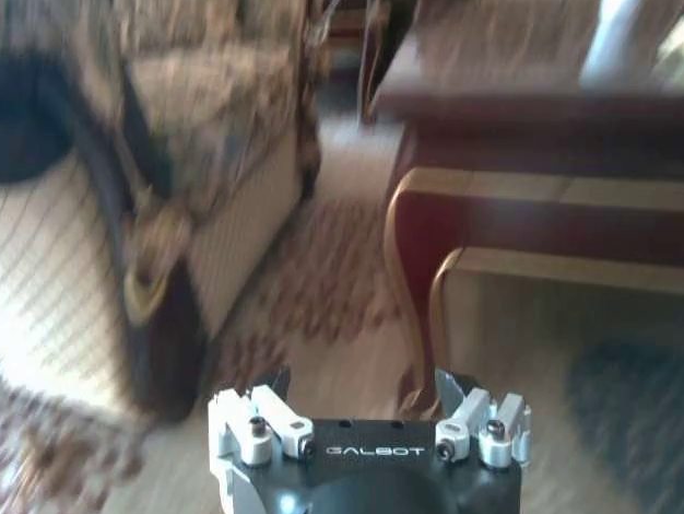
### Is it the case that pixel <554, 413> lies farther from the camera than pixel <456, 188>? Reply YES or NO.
YES.

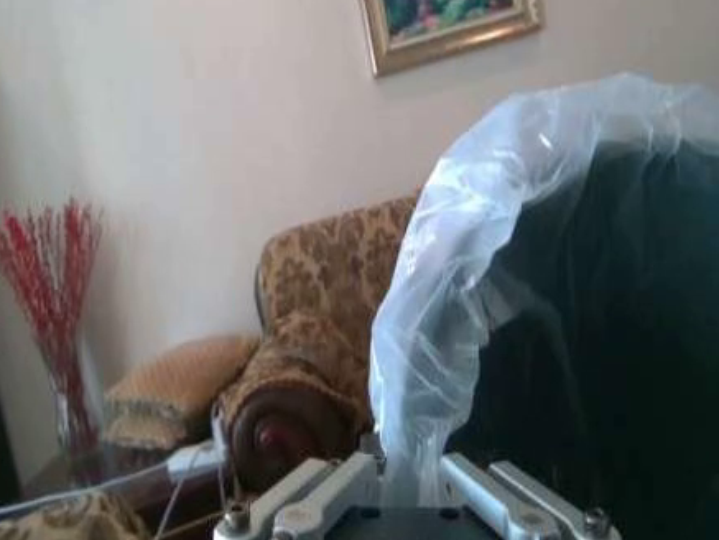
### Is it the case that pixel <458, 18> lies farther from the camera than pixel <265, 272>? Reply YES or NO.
YES.

